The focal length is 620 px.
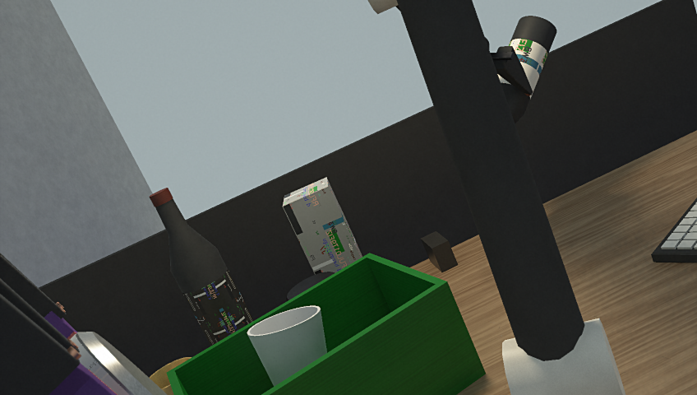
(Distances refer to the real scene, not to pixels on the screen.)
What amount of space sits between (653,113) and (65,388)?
129.8 cm

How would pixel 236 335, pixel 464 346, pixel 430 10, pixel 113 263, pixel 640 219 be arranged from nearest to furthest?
pixel 430 10, pixel 464 346, pixel 236 335, pixel 640 219, pixel 113 263

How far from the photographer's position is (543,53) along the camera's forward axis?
91.7cm

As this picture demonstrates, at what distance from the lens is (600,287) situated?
755 millimetres

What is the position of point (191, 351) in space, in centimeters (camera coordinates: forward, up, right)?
(119.9, -29.9, -30.5)

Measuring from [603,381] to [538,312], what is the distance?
0.060 m

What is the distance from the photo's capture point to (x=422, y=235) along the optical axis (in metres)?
1.229

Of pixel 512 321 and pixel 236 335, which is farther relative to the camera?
pixel 236 335

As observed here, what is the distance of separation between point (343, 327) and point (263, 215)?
0.402m

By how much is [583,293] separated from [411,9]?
47.7 cm

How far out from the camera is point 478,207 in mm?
438

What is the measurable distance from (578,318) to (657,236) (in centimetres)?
44.7

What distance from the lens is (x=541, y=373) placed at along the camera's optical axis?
0.432 m

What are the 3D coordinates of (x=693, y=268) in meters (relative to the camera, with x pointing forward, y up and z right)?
(0.711, -0.082, 0.396)

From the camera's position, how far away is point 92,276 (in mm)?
1143

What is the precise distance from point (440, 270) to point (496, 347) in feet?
0.870

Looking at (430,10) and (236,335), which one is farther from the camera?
(236,335)

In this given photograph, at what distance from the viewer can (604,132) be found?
49.15 inches

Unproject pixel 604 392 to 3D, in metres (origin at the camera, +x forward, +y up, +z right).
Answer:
(0.417, -0.131, 0.172)

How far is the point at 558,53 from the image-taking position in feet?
3.946

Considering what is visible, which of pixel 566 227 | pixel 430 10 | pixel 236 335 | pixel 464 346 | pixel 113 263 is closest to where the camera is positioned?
pixel 430 10

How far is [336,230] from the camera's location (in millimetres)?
917
